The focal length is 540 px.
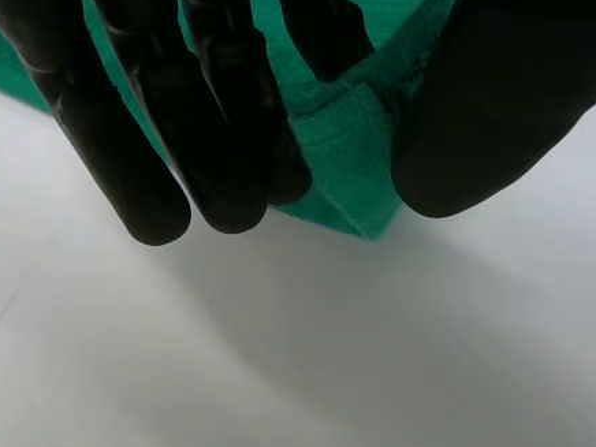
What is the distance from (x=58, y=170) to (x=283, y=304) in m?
0.135

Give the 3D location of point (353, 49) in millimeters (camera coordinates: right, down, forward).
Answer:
(15, -46, 143)

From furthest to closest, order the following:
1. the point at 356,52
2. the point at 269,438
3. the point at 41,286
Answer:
the point at 41,286 > the point at 269,438 > the point at 356,52

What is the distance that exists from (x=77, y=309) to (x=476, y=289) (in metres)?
0.163

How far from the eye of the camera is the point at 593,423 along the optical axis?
0.155m

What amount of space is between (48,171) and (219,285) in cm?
11.3

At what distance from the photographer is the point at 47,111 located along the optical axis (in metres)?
0.269

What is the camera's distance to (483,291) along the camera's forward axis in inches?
6.85

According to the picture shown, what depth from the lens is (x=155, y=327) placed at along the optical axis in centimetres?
21.3

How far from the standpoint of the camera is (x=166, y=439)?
199 millimetres

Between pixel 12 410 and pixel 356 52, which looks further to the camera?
pixel 12 410

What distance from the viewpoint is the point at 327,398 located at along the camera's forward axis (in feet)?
0.596

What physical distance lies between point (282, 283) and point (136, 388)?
0.073 meters

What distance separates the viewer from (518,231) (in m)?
0.176

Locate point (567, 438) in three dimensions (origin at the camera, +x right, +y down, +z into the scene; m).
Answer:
(0.079, 0.063, 0.156)

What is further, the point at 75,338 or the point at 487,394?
the point at 75,338

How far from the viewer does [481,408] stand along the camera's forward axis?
165 mm
